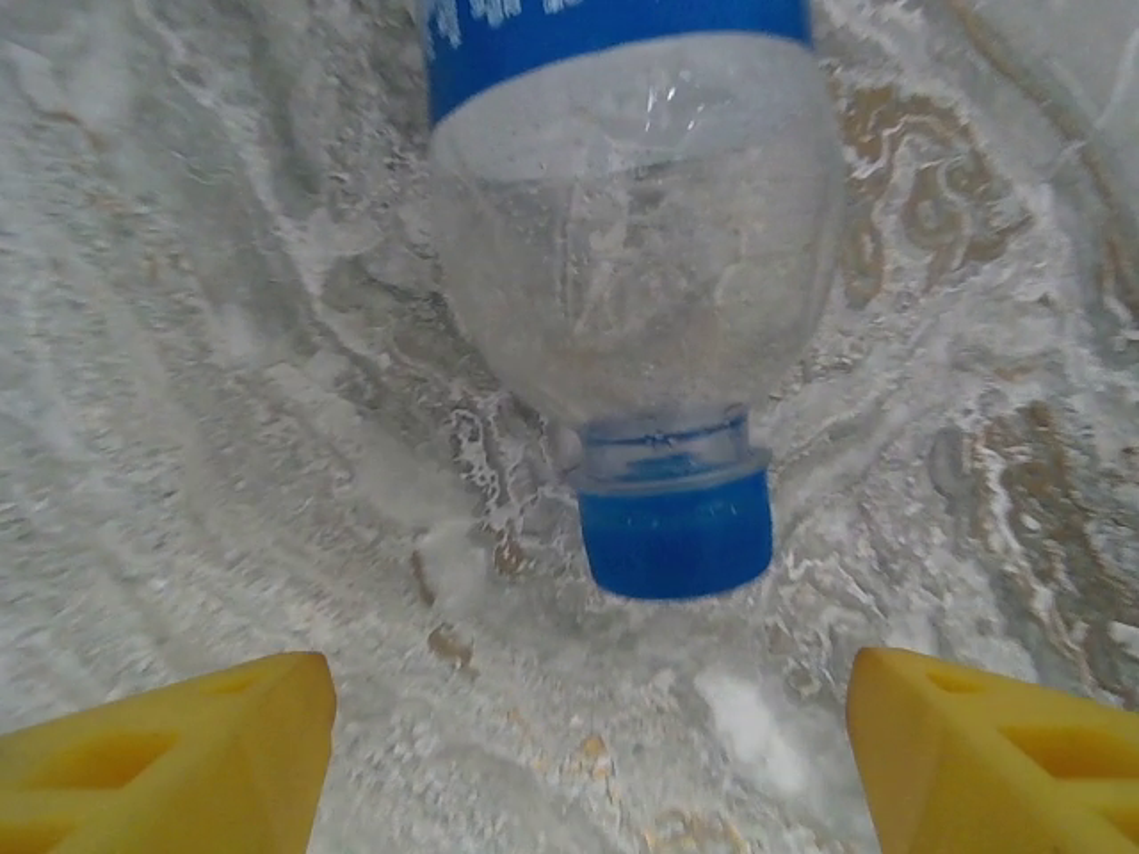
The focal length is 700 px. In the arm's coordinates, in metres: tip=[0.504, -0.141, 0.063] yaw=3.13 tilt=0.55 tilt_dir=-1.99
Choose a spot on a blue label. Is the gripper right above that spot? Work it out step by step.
Blue label: pixel (614, 32)
Spot straight below the gripper: (537, 624)
Error right in the picture ≈ 0.000 m
Error up in the picture ≈ 0.080 m
Picture right, in the arm's axes = (cos(yaw), sin(yaw)) = (cos(3.13), sin(3.13)) = (-1.000, 0.012)
Picture up, in the arm's axes = (-sin(yaw), cos(yaw)) = (-0.012, -1.000)
Move = error right × picture right + error up × picture up = 0.000 × (-1.000, 0.012) + 0.080 × (-0.012, -1.000) = (-0.001, -0.080) m
New position = tip + move = (0.504, -0.141) + (-0.001, -0.080) = (0.503, -0.221) m
Distance to move = √((-0.001)² + (-0.080)²) = 0.080 m
Lined up (within 0.02 m)? 0.080 ≥ 0.02, so no
